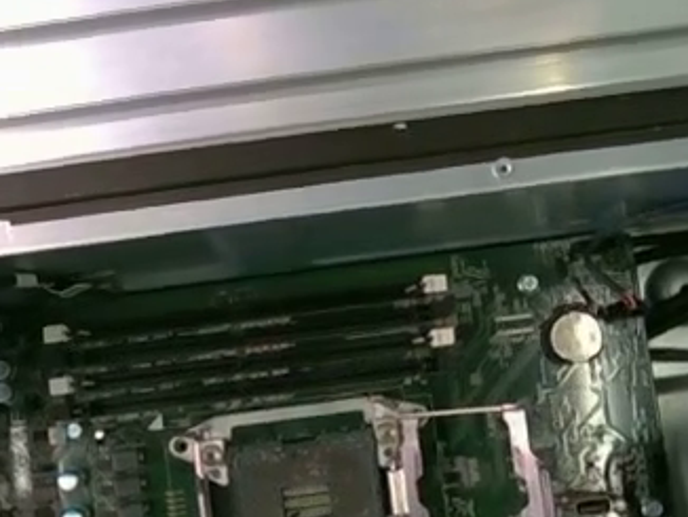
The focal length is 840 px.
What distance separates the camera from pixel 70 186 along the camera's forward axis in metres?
0.188

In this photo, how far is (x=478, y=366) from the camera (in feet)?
1.100

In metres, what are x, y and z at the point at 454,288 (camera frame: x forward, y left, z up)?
(0.340, -0.044, -0.012)

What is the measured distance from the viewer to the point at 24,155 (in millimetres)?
365

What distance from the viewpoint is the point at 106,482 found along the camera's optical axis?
32.1 cm

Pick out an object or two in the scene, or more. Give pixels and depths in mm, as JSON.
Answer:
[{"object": "green motherboard", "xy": [5, 448], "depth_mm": 323}, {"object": "cpu cover", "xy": [534, 503], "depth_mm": 276}]

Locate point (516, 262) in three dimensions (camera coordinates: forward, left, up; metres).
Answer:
(0.342, -0.069, -0.002)

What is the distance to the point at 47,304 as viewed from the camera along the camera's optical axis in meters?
0.330

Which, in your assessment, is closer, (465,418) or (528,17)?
(465,418)

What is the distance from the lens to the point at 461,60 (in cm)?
37.6

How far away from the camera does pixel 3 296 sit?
30.3cm

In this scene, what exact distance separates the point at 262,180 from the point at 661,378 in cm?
23.1

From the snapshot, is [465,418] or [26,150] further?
[26,150]

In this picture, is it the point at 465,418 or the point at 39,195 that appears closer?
the point at 39,195

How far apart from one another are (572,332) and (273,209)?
0.183m

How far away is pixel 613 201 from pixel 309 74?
15.2 centimetres

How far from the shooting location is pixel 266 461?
1.062ft

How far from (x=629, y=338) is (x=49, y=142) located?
259mm
